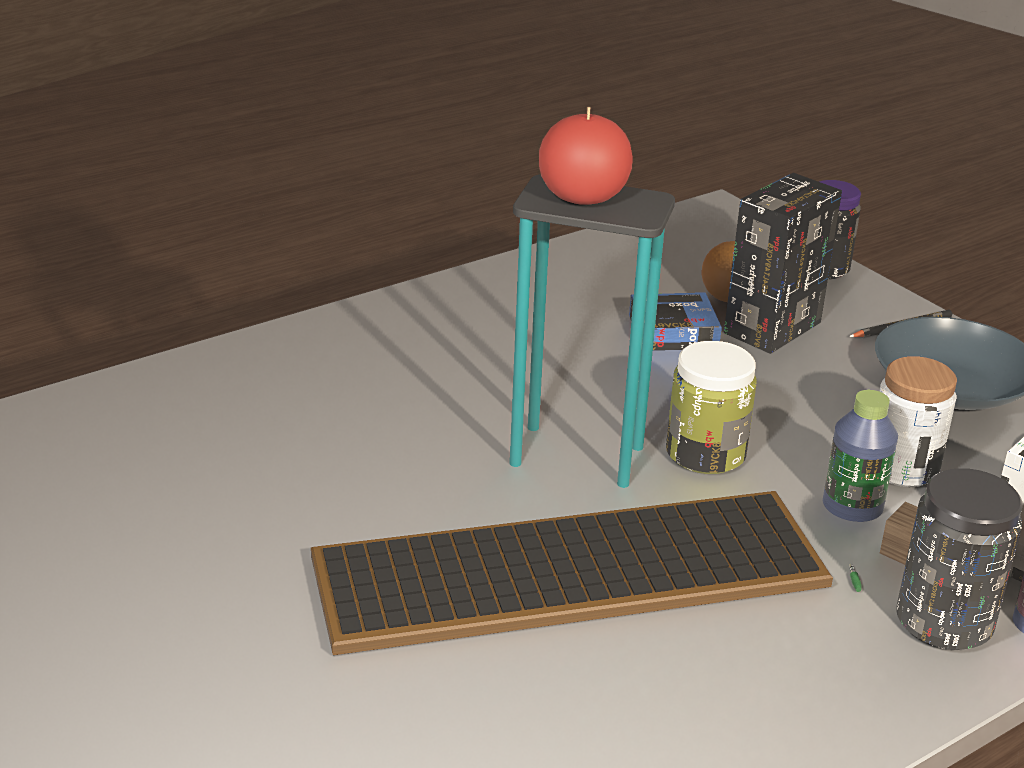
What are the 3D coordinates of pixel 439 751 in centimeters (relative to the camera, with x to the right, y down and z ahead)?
(-5.4, 27.6, 116.7)

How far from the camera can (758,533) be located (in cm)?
138.4

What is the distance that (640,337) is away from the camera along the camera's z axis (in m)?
1.38

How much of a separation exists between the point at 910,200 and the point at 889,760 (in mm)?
2568

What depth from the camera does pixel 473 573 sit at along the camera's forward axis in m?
1.32

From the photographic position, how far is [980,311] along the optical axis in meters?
3.12

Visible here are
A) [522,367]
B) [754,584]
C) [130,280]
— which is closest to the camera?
[754,584]

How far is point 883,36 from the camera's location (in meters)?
4.53

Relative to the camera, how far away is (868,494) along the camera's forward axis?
4.644 feet

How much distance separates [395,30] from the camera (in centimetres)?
441.9

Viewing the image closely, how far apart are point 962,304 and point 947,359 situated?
153.6 cm

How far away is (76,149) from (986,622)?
2.85m

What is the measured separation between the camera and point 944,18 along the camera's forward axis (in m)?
4.69

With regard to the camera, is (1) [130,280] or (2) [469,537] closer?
(2) [469,537]

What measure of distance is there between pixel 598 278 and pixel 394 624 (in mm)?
673

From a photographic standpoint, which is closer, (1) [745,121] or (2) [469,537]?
(2) [469,537]

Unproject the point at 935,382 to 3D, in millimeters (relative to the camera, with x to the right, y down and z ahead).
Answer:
(391, -1, 1434)
